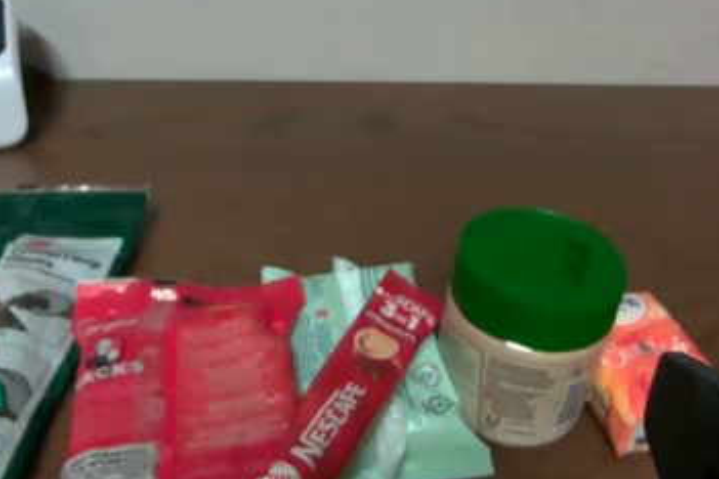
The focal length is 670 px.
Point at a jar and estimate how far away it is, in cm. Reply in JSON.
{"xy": [537, 285], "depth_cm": 24.8}
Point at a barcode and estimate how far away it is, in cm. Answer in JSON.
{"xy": [574, 402], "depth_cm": 27.3}
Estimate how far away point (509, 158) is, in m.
0.500
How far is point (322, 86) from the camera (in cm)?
60.4
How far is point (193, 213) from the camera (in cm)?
42.9
